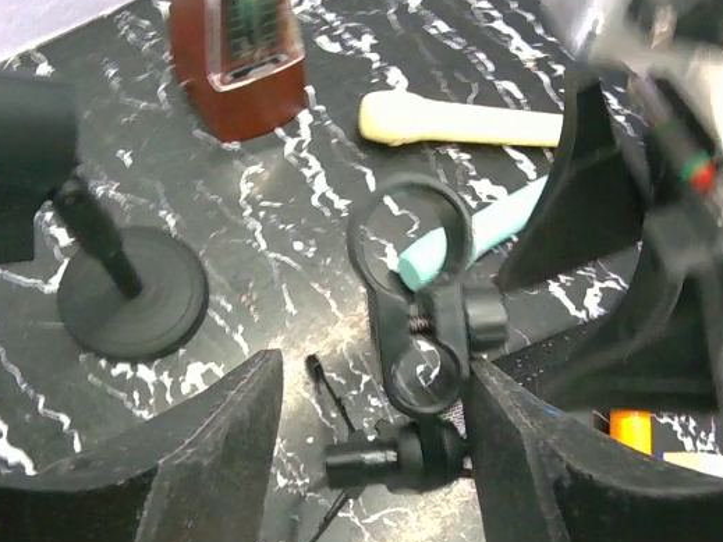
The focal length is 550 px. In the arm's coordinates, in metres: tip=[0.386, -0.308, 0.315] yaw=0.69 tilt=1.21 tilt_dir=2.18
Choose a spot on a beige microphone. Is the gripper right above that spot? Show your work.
Beige microphone: pixel (394, 116)
Going straight down, the gripper lands at: (286, 442)
Offset right in the picture ≈ 0.074 m
Offset up in the picture ≈ 0.278 m
Picture right, in the arm's axes = (cos(yaw), sin(yaw)) = (cos(0.69), sin(0.69)) = (0.771, 0.637)
Picture up, in the arm's axes = (-sin(yaw), cos(yaw)) = (-0.637, 0.771)
Move = offset right × picture right + offset up × picture up = 0.074 × (0.771, 0.637) + 0.278 × (-0.637, 0.771) = (-0.120, 0.261) m
Goal = tip + move = (0.386, -0.308) + (-0.120, 0.261) = (0.266, -0.047) m
Length of the move = √((-0.120)² + 0.261²) = 0.287 m
Lined up (within 0.02 m)? 0.287 ≥ 0.02, so no
